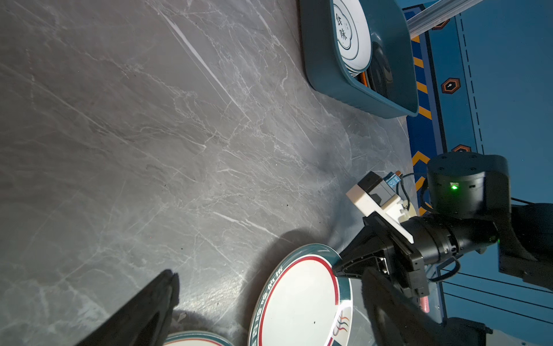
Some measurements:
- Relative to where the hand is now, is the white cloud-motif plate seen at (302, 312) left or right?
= right
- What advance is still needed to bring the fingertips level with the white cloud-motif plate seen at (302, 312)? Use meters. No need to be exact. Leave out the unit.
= 0.09
